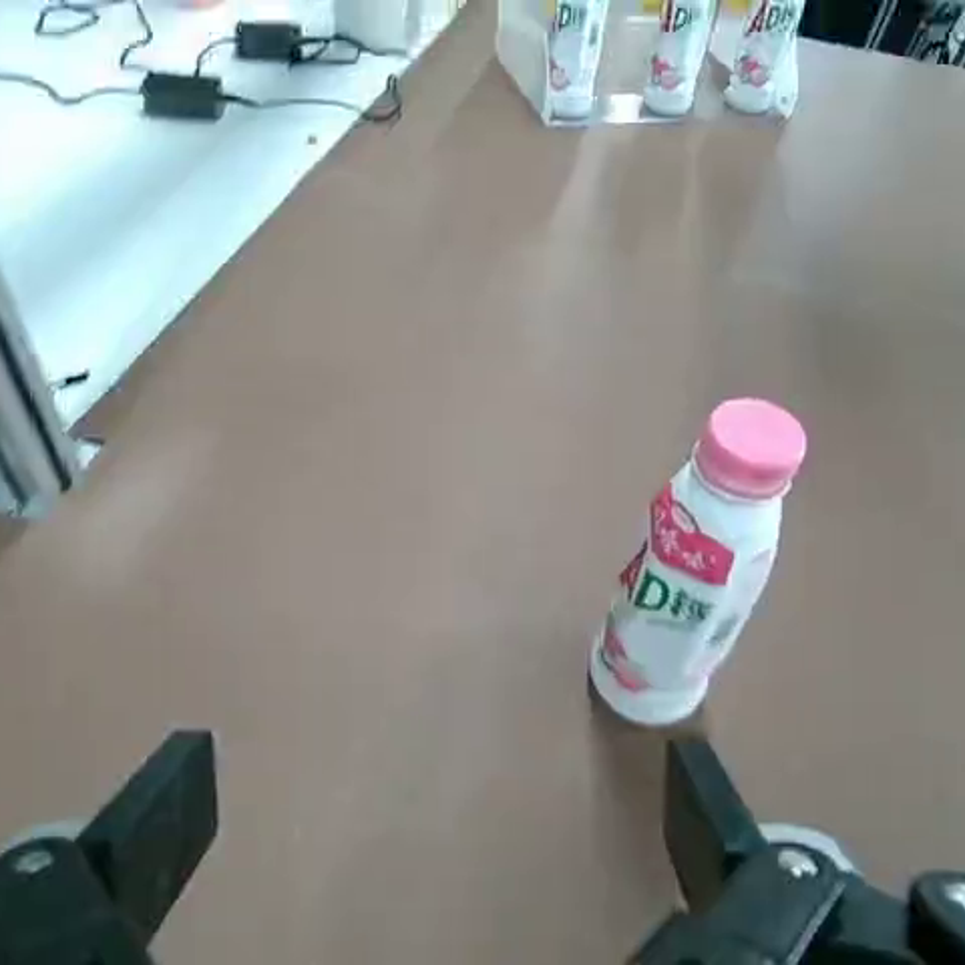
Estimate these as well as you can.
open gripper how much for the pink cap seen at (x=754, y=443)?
3.9 centimeters.
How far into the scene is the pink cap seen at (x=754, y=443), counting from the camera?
30.4 centimeters.
